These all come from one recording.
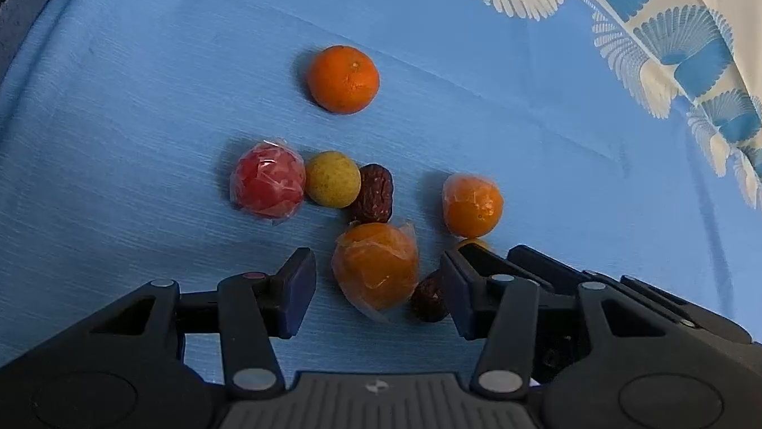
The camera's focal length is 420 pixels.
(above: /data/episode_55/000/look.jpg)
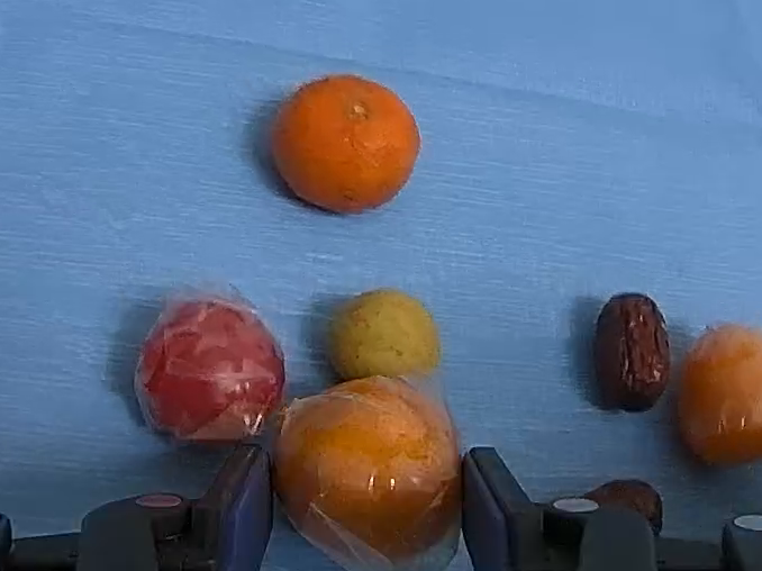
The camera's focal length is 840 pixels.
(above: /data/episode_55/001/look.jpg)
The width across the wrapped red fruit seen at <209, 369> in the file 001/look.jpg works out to 32 mm.
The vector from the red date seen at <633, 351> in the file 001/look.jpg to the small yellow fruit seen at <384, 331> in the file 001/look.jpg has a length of 71 mm.
